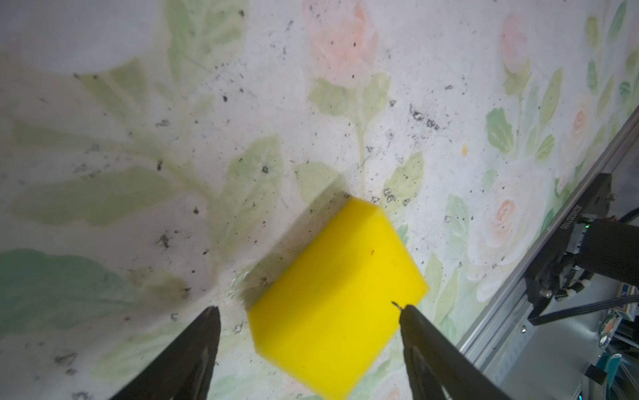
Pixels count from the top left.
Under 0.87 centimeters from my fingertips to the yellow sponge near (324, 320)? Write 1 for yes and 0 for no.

0

